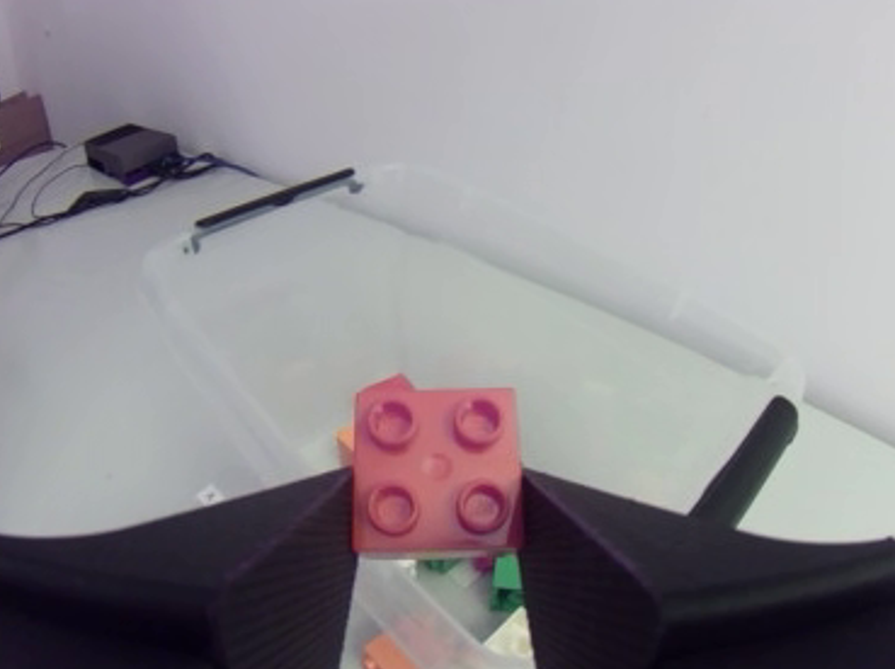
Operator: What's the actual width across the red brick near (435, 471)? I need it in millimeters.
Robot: 30
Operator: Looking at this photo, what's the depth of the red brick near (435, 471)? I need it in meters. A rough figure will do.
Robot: 0.09
